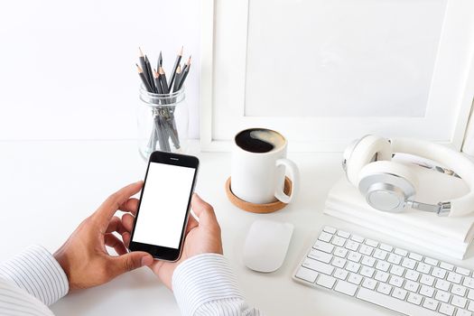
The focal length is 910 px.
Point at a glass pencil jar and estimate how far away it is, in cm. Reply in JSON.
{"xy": [162, 122], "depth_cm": 143.8}
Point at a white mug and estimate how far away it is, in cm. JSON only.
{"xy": [263, 170], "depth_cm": 135.4}
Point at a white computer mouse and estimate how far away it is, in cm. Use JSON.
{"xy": [266, 245], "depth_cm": 130.0}
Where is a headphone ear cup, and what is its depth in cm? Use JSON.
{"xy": [386, 185], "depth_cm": 130.9}
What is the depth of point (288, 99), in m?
1.494
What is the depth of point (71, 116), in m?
1.535
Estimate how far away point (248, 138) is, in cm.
138.4
